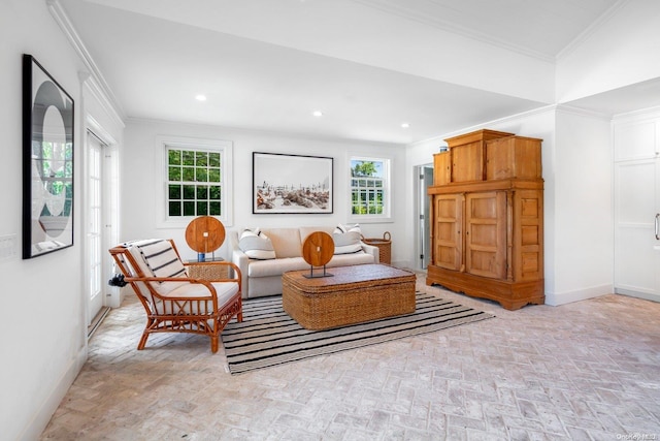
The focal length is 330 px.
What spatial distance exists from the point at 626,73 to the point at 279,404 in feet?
15.1

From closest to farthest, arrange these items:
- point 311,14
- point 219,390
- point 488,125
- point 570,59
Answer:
point 219,390, point 311,14, point 570,59, point 488,125

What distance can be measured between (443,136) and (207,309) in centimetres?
475

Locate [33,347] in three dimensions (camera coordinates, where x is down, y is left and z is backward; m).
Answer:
(0.68, 1.59, -1.78)

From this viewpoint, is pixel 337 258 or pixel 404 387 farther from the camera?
pixel 337 258

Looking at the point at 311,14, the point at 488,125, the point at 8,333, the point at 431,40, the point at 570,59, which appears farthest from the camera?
the point at 488,125

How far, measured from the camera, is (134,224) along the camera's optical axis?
187 inches

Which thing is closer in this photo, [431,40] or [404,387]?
[404,387]

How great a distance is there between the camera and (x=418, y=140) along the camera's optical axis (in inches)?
247

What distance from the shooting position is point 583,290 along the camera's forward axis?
4.39 m

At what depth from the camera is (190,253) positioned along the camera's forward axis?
198 inches

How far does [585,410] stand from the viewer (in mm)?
1979

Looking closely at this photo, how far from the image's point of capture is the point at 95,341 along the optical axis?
9.93ft

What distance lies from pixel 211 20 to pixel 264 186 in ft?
10.5

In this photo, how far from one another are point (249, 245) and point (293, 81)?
7.63 ft

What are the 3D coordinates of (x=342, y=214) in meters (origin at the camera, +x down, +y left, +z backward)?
(-0.12, -0.24, -6.19)

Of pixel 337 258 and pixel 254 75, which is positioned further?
pixel 337 258

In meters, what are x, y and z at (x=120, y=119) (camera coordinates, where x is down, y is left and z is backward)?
(-1.31, 2.71, -4.28)

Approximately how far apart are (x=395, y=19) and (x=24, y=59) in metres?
2.84

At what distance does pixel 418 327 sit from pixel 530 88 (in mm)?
3129

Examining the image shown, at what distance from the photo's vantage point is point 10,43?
5.18 ft

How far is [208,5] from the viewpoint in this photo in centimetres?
244

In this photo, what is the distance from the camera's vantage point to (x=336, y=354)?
275 centimetres
